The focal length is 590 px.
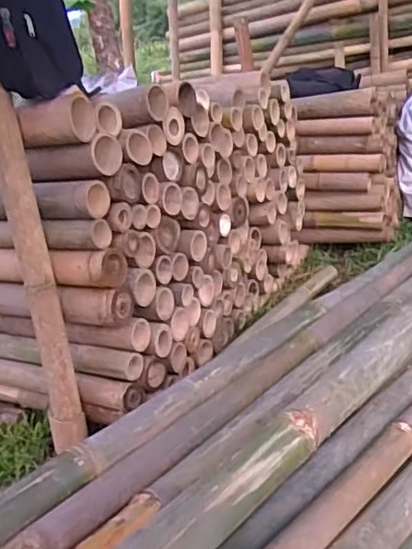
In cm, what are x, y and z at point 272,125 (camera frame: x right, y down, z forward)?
(22.7, -50.4, 199.6)

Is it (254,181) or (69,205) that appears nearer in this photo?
(69,205)

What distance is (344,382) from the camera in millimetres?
848

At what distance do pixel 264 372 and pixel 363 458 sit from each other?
29.0cm

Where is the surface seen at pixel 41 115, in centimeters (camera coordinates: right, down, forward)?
(-32.5, -31.5, 118.6)

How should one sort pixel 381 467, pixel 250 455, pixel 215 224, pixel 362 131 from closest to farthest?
1. pixel 250 455
2. pixel 381 467
3. pixel 215 224
4. pixel 362 131

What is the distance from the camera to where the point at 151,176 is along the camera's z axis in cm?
134.9

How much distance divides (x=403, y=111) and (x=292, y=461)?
2136mm

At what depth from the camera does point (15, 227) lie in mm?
1204

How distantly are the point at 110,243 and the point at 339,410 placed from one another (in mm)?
616

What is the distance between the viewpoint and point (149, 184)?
1.34 meters

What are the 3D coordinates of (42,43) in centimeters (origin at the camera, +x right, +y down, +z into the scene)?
(-29.7, -41.9, 109.1)

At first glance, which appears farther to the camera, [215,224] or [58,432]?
[215,224]

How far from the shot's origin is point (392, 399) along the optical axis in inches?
38.00

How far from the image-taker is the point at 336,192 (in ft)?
7.61

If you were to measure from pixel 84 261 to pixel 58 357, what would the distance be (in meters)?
0.22

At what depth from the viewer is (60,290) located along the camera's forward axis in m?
1.28

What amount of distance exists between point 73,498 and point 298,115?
5.964 feet

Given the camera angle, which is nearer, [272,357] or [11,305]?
[272,357]

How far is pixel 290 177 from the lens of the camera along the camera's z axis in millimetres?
2156

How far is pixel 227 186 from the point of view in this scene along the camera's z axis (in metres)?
1.74

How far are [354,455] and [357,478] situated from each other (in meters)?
0.06

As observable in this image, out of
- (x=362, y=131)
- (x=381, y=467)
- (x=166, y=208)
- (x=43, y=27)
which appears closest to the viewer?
(x=381, y=467)
